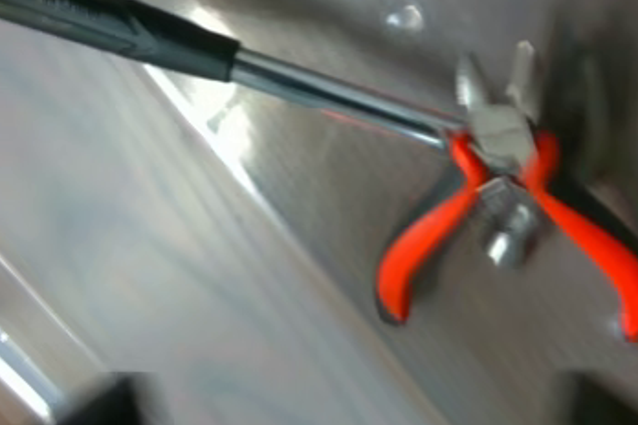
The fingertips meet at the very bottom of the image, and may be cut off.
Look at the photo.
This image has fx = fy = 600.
Input: what's the in-plane offset to the pliers at (506, 145) from the tool tip's line
Use a full sentence.
Output: The horizontal and vertical correction to target the pliers at (506, 145) is 4.2 centimetres right and 2.0 centimetres up.
Input: how far away is the pliers at (506, 145) from the camera in this shot
Use a full sentence.
Output: From where the picture was taken, the pliers at (506, 145) are about 15.4 centimetres away.
